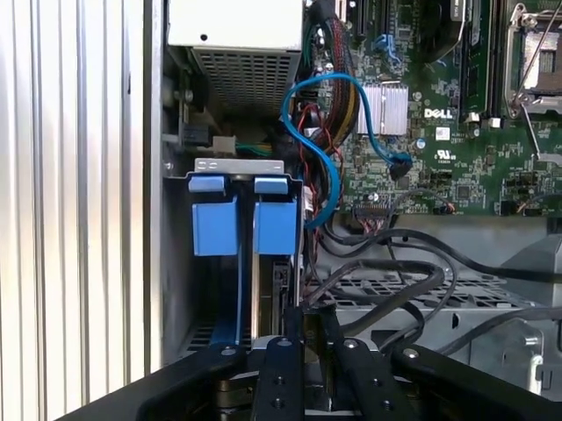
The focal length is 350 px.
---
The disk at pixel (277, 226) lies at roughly 17 centimetres from the camera.
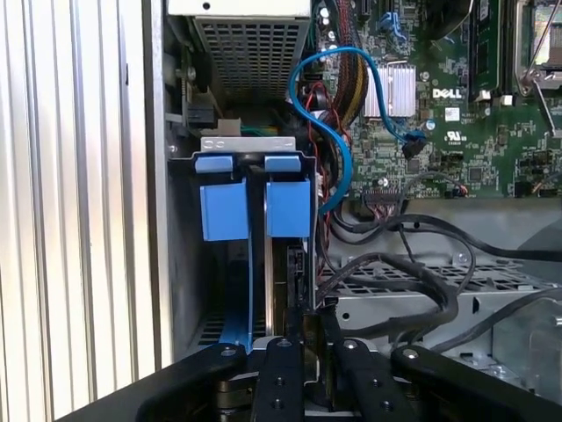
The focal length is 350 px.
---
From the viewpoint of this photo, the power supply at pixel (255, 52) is 19 centimetres away.
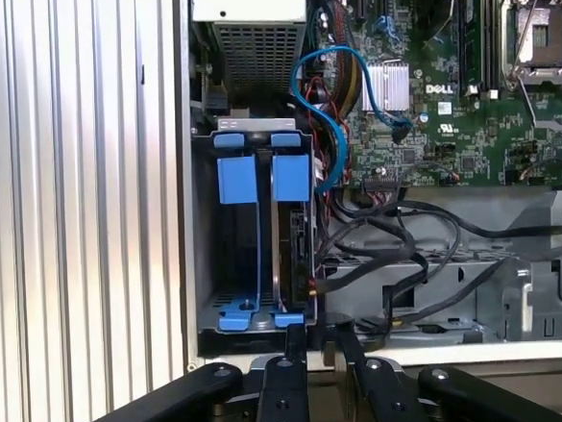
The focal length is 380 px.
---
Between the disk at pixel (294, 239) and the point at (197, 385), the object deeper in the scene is the disk at pixel (294, 239).
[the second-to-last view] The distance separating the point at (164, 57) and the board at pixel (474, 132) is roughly 27 centimetres.
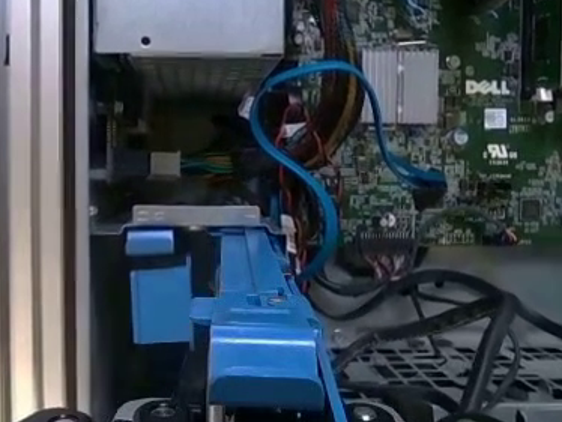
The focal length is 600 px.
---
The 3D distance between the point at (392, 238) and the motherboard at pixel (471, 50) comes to 12 centimetres.
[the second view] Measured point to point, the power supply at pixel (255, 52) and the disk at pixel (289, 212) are 9 centimetres apart.
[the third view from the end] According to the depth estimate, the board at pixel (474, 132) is 31 centimetres from the camera.
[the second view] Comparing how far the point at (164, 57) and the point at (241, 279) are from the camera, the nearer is the point at (164, 57).
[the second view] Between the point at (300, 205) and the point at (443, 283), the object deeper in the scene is the point at (443, 283).
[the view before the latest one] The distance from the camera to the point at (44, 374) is 36 centimetres.
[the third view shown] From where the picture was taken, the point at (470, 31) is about 35 centimetres away.
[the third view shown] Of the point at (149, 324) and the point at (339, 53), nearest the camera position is the point at (339, 53).
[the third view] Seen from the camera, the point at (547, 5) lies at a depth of 36 centimetres.
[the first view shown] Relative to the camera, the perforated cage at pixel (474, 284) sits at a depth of 31 centimetres.
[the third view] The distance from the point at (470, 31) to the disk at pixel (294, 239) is 27 centimetres.
